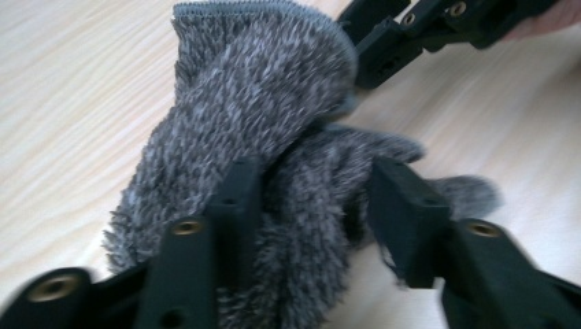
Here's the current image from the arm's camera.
farther from viewpoint the grey fleecy cloth at [266, 115] vs pixel [76, 136] ... pixel [76, 136]
farther from viewpoint pixel [385, 289] vs pixel [562, 59] ... pixel [562, 59]
farther from viewpoint pixel [243, 280] vs pixel [451, 169] ... pixel [451, 169]
farther from viewpoint pixel [92, 210] vs pixel [36, 118] ... pixel [36, 118]
direct distance pixel [36, 118]–the grey fleecy cloth at [266, 115] (mm) ... 203
